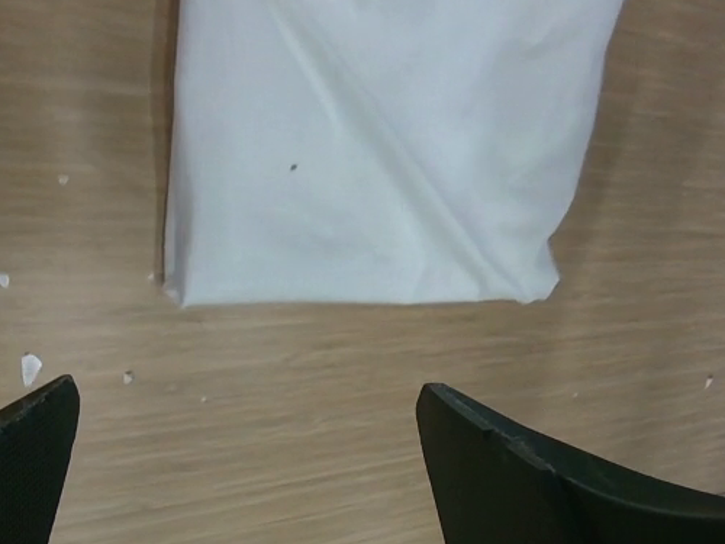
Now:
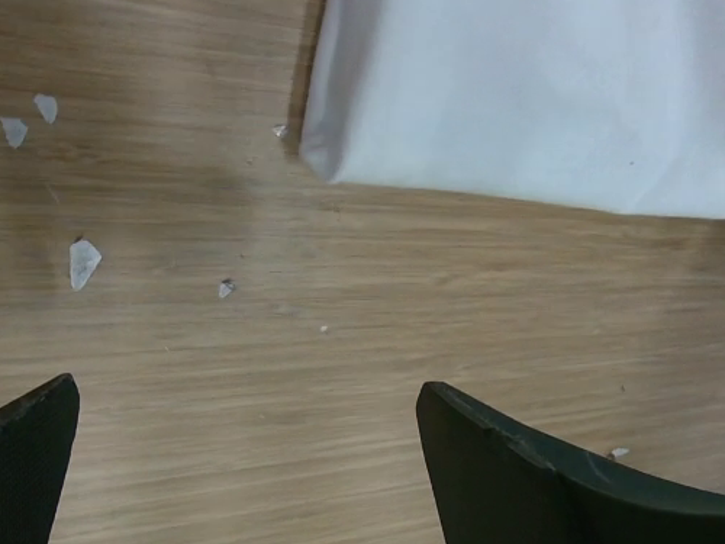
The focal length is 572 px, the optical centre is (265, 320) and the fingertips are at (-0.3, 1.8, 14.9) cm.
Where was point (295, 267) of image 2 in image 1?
[175, 360]
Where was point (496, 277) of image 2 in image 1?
[328, 354]
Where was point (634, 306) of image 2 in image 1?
[449, 365]
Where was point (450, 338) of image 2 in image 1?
[304, 400]
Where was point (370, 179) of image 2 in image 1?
[205, 303]
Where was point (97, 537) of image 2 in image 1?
out of view
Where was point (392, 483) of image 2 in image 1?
[285, 515]
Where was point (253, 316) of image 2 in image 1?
[150, 395]
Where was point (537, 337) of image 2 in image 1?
[375, 394]
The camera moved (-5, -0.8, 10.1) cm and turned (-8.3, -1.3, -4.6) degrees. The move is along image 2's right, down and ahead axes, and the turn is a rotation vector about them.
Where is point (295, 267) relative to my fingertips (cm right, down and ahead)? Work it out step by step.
Match in image 1: (175, 360)
Lens distortion: small
With the camera's turn undone = (175, 360) rotated by (8.3, 1.3, 4.6) degrees = (189, 270)
Shift in x = 189 - 295 = -106 px
Pixels from centre = 189 - 265 = -76 px
Depth = (focal length * move right - pixels from centre * move ahead) / shift = (572 * (-5) - (-76) * 10.1) / (-106) = (-2860 - (-767.6)) / (-106) = -2092.4 / (-106) = 19.7 cm
Right of the camera = (x - centre x) * depth / focal length = (295 - 265) * 19.7 / 572 = 1.0 cm
Down from the camera = (y - centre y) * depth / focal length = (267 - 320) * 19.7 / 572 = -1.8 cm
From the fingertips = (right, down, depth) - fingertips = (1.0, -1.8, 19.7) - (-0.3, 1.8, 14.9) = (1.3, -3.6, 4.8) cm
Is that point where the fingertips would close? no
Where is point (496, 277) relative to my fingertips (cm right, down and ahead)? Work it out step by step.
Match in image 1: (328, 354)
Lens distortion: small
With the camera's turn undone = (328, 354) rotated by (8.3, 1.3, 4.6) degrees = (342, 277)
Shift in x = 342 - 496 = -154 px
Pixels from centre = 342 - 265 = 77 px
Depth = (focal length * move right - pixels from centre * move ahead) / shift = (572 * (-5) - 77 * 10.1) / (-154) = (-2860 - 777.7) / (-154) = -3637.7 / (-154) = 23.6 cm
Right of the camera = (x - centre x) * depth / focal length = (496 - 265) * 23.6 / 572 = 9.5 cm
Down from the camera = (y - centre y) * depth / focal length = (277 - 320) * 23.6 / 572 = -1.8 cm
From the fingertips = (right, down, depth) - fingertips = (9.5, -1.8, 23.6) - (-0.3, 1.8, 14.9) = (9.8, -3.6, 8.7) cm
Is that point where the fingertips would close? no
